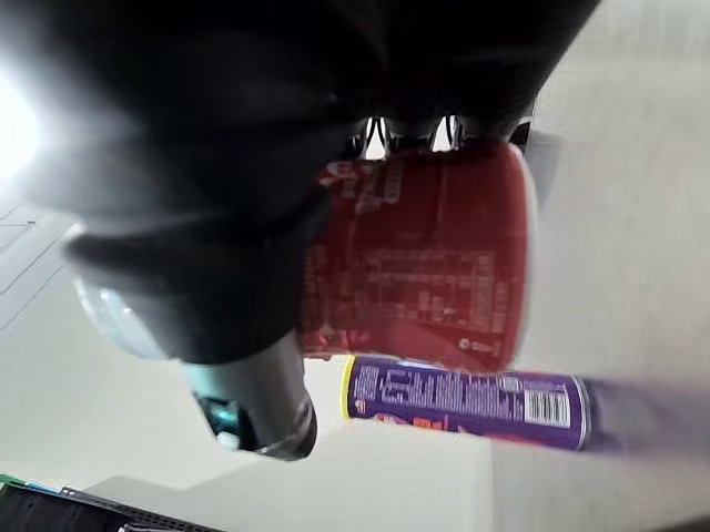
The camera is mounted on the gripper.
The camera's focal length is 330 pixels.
Comparing how far the spot at pixel (107, 470) and the spot at pixel (293, 357) are from the camera, the nearer is the spot at pixel (293, 357).
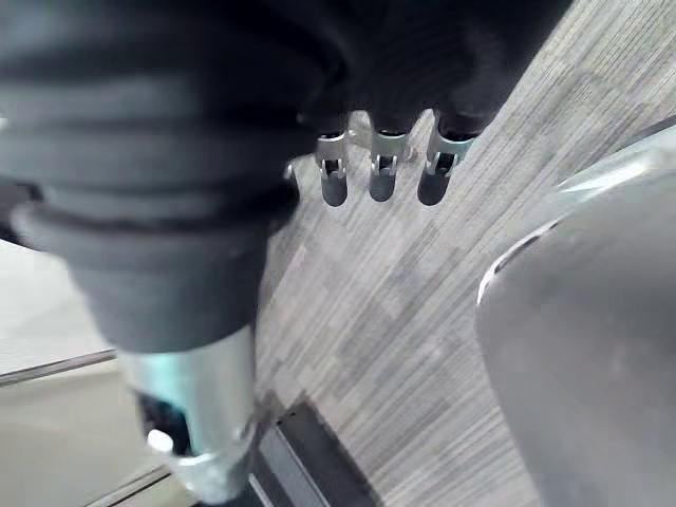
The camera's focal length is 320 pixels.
Comparing how far the spot at pixel (129, 238) and the spot at pixel (455, 467) are from the camera, the nearer is the spot at pixel (129, 238).
